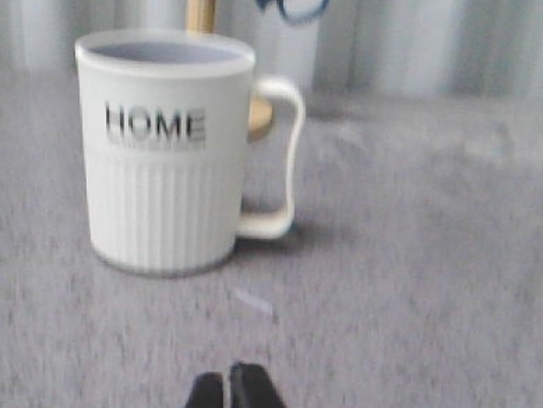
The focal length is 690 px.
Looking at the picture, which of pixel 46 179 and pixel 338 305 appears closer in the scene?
pixel 338 305

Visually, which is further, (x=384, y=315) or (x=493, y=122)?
(x=493, y=122)

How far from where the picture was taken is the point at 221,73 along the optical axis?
29.9 centimetres

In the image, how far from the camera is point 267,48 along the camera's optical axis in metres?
0.73

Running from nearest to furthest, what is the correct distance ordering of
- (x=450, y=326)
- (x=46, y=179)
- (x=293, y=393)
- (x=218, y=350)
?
(x=293, y=393), (x=218, y=350), (x=450, y=326), (x=46, y=179)

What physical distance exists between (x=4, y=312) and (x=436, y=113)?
47.8cm

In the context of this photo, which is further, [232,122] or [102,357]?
[232,122]

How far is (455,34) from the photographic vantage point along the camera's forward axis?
0.73 meters

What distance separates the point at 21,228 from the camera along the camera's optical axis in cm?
36.2

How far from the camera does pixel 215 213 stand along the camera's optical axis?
0.33 metres

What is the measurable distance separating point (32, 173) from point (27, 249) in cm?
10.6

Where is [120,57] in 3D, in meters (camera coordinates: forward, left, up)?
(0.350, 0.077, 0.074)

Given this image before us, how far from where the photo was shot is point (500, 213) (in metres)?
0.45

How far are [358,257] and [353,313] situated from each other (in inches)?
2.28

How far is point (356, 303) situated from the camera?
324mm

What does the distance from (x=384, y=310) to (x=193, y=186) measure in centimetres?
10.5

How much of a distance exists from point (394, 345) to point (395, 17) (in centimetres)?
50.6

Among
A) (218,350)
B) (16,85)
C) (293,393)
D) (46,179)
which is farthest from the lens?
(16,85)

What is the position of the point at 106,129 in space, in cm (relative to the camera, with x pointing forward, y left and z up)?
(30.3, 7.3, 3.3)

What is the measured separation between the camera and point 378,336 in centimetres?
30.1

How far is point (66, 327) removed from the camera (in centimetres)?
28.2

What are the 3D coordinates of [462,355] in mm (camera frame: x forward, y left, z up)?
(293, -80, -63)

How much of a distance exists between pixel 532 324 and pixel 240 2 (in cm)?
50.0
